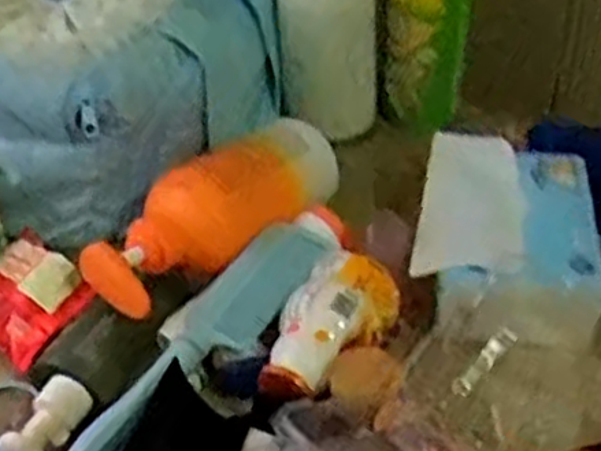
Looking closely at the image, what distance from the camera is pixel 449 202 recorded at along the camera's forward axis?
610mm

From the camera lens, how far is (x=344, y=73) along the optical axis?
773 millimetres

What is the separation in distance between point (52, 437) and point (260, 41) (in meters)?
0.349

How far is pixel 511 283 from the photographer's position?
583mm

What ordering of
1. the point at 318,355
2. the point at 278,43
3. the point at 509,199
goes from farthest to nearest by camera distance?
the point at 278,43 > the point at 509,199 > the point at 318,355

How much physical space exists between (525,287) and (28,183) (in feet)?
1.114

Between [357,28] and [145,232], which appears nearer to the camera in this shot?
[145,232]

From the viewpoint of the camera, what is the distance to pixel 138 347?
0.584 meters

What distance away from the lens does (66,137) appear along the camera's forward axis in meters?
0.642

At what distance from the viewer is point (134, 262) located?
600mm

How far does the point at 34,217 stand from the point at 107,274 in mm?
139

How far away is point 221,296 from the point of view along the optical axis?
1.953 feet

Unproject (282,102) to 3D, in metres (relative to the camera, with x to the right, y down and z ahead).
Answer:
(-0.014, -0.098, 0.787)

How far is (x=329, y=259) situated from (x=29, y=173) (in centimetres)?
21.6

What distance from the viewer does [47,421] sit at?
1.791ft

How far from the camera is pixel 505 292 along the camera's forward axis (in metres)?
0.583

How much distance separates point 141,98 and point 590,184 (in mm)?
310

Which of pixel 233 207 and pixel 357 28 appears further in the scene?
pixel 357 28

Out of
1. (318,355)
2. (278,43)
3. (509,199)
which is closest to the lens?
(318,355)

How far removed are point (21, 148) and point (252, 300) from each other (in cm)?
19.0

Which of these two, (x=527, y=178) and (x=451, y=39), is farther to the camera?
(x=451, y=39)

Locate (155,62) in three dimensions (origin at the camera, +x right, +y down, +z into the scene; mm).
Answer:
(-91, -101, 617)

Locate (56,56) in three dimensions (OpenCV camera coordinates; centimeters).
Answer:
(-14.6, -10.1, 59.4)
